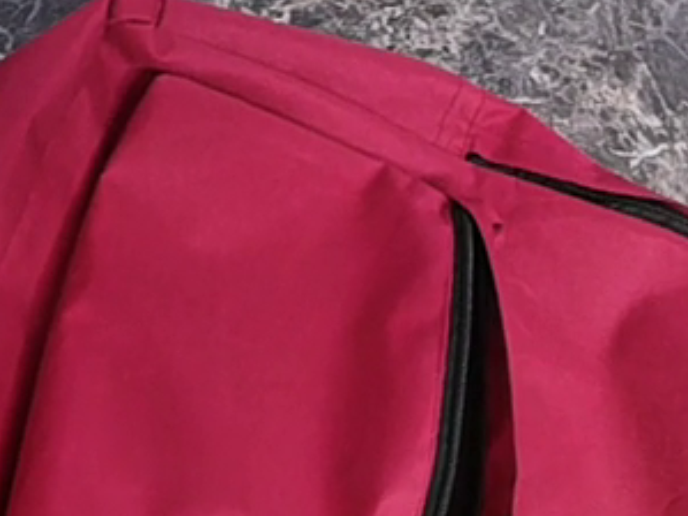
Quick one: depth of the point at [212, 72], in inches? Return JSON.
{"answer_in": 12.6}

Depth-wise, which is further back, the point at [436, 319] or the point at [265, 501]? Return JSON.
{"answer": "point at [436, 319]"}

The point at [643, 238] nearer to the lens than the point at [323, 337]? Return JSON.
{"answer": false}

